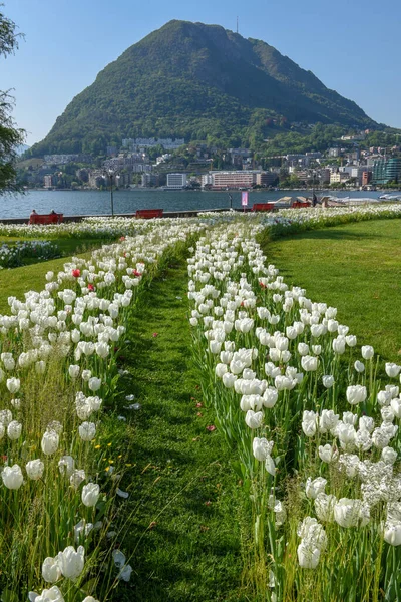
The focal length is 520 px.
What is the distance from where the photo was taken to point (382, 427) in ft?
8.14

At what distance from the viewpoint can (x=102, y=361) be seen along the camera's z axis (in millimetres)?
4453

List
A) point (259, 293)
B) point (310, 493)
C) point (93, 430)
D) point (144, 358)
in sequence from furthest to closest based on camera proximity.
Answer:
point (259, 293)
point (144, 358)
point (93, 430)
point (310, 493)

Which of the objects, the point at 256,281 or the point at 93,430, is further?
the point at 256,281

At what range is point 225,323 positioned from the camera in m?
4.50

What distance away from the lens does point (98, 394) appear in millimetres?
4121

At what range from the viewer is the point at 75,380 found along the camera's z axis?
396 centimetres

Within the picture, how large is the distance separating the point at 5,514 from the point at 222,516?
1.26 meters

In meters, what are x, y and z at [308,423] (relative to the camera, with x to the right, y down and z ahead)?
(0.55, 0.63, 2.68)

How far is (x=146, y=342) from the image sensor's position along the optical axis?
6.36 metres

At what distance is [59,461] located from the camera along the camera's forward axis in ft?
8.53

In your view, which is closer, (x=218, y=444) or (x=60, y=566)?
(x=60, y=566)

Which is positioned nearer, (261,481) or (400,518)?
(400,518)

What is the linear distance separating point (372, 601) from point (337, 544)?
23 centimetres

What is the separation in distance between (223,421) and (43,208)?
2609 inches

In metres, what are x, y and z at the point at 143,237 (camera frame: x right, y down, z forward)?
(-1.26, -1.42, 11.64)

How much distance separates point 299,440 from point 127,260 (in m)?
6.66

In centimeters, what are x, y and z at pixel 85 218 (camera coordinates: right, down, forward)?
(-546, -393, 2484)

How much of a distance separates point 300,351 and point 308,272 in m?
6.62

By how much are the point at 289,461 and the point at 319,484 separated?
1.26 m

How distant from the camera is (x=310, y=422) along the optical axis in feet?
8.80

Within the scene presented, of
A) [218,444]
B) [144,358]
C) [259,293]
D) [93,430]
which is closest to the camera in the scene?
[93,430]

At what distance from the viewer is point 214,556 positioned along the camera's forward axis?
286 cm
